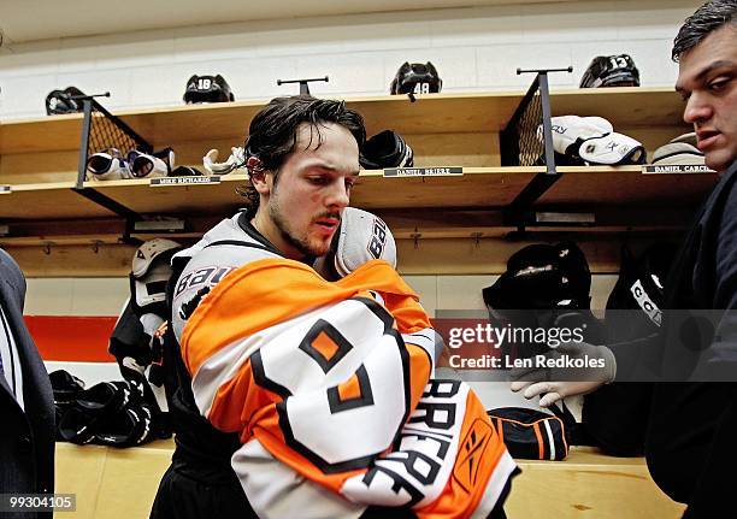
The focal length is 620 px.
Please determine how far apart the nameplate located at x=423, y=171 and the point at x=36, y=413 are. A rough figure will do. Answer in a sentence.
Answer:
The vector from the nameplate located at x=423, y=171 to the point at x=36, y=413 has a length of 146 cm.
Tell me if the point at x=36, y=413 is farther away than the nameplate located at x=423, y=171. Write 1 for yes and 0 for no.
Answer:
0
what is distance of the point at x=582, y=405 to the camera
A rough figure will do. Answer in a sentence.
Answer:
The range from the camera to the point at x=582, y=405 is 219 cm.
